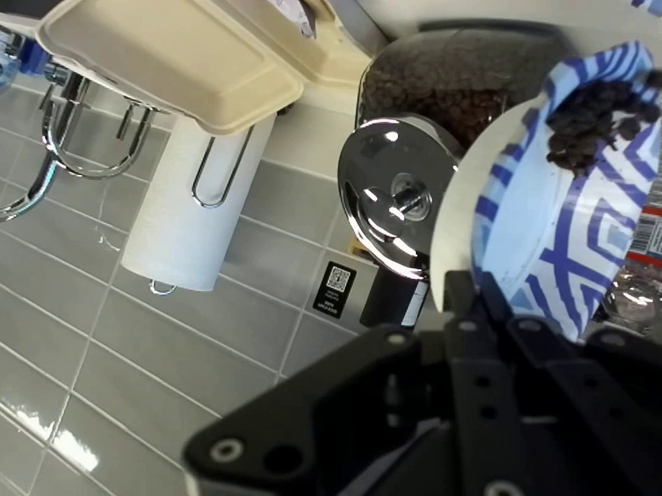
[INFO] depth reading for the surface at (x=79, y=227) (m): 1.016
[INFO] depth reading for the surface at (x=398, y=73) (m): 0.372
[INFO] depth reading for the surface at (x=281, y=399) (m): 0.099
